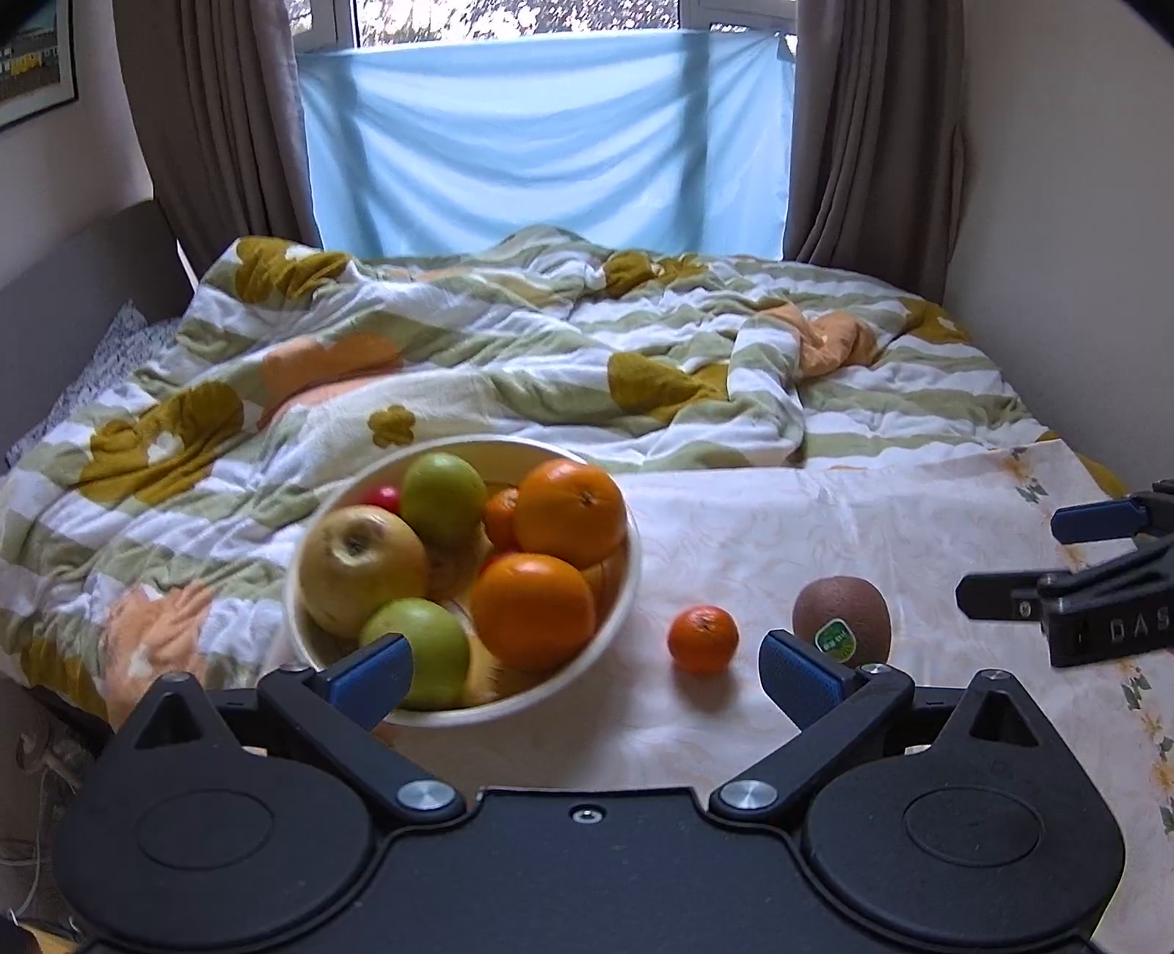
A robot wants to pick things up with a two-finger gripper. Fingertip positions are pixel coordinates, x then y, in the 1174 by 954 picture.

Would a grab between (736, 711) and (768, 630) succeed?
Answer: No

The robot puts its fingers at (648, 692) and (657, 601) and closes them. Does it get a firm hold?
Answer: No

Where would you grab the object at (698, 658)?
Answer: [[692, 709], [705, 597]]

